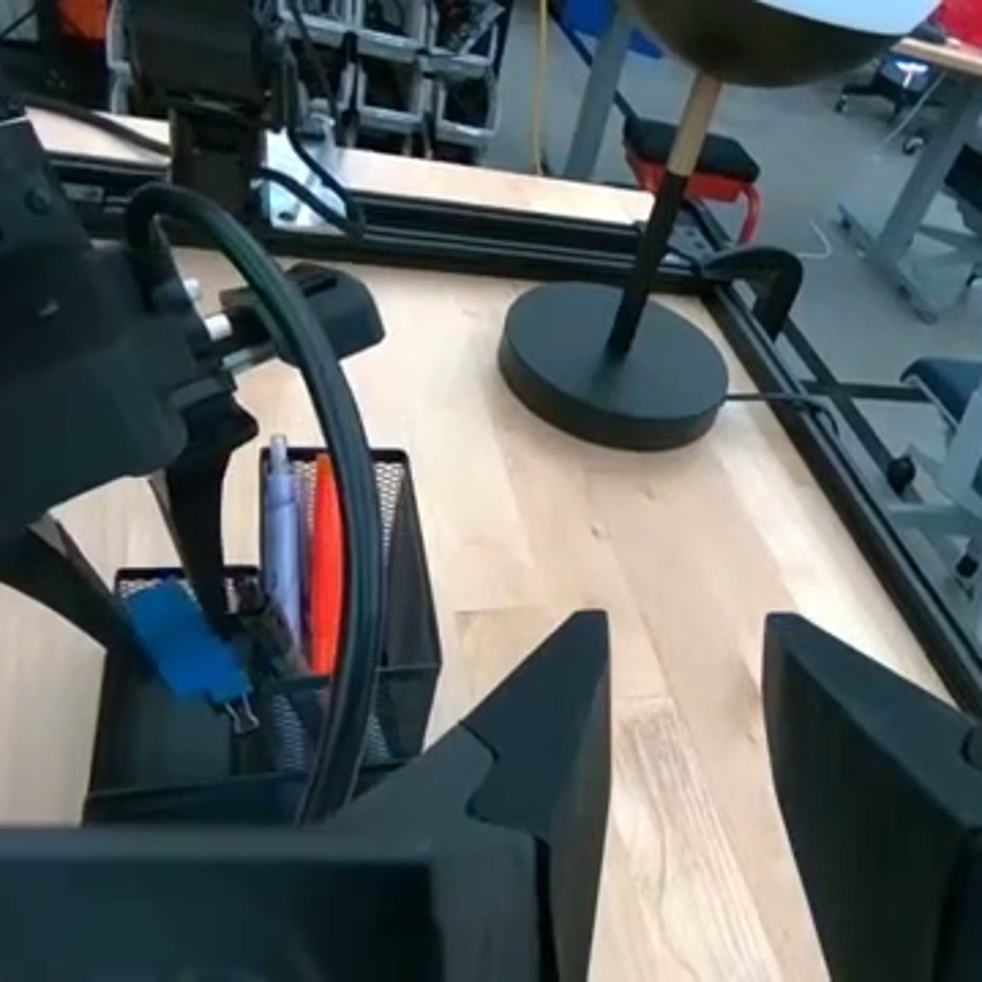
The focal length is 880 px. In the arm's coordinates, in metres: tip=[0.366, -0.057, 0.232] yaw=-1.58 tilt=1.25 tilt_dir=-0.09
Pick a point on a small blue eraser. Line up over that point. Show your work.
Small blue eraser: at (195, 658)
Where the gripper would land: below the image
Gap right in the image ≈ -0.097 m
Gap up in the image ≈ 0.102 m
Image right, in the arm's axes = (cos(yaw), sin(yaw)) = (cos(-1.58), sin(-1.58)) = (-0.009, -1.000)
Image up, in the arm's axes = (-sin(yaw), cos(yaw)) = (1.000, -0.009)
Move = gap right × image right + gap up × image up = -0.097 × (-0.009, -1.000) + 0.102 × (1.000, -0.009) = (0.103, 0.096) m
Target = tip + move = (0.366, -0.057) + (0.103, 0.096) = (0.469, 0.039) m
Length of the move = √(0.103² + 0.096²) = 0.141 m
Lined up to begin with (within 0.02 m)? 0.141 ≥ 0.02, so no
